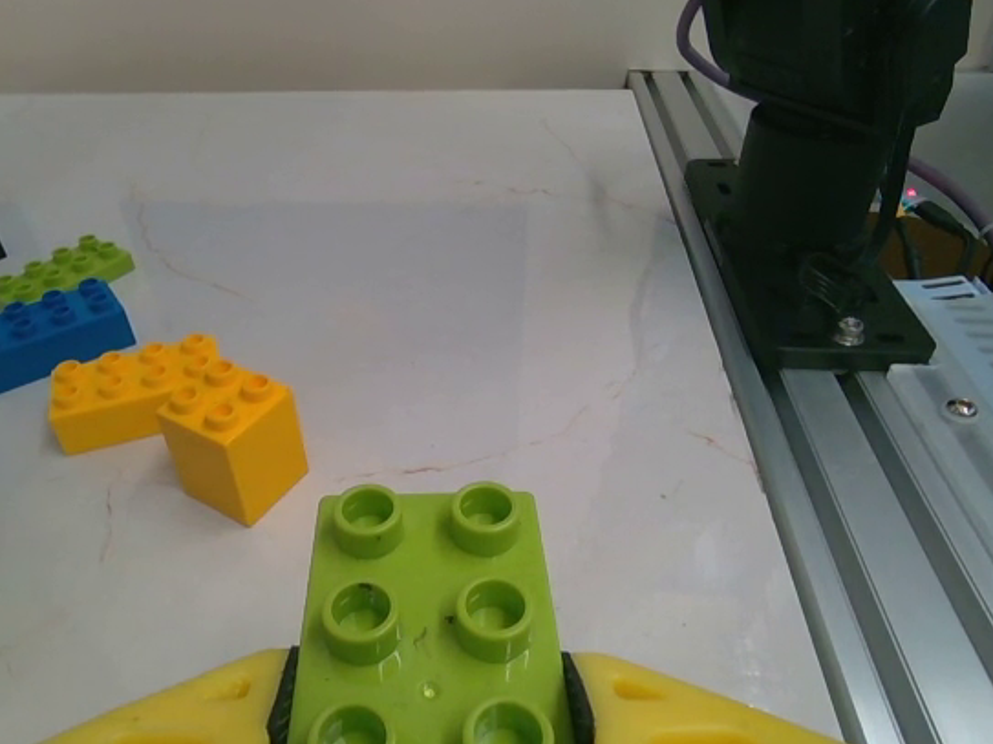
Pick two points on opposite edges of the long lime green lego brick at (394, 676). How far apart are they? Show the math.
True size ~ 3.1 cm
Opposite edges: (297, 676), (562, 676)
Size in the image = 562 - 297 = 265 px
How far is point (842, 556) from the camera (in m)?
0.23
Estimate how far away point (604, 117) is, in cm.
51.5
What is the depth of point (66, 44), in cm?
63.2
